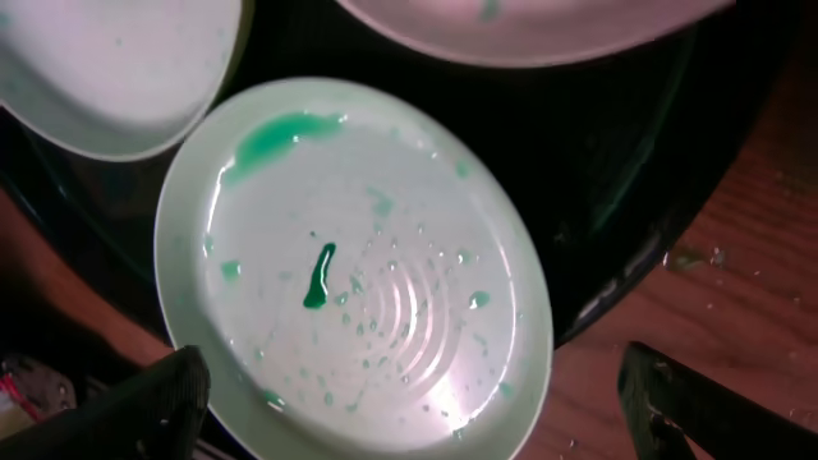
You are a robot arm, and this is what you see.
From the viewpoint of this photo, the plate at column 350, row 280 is 18 centimeters away.
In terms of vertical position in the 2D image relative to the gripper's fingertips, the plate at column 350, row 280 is further up.
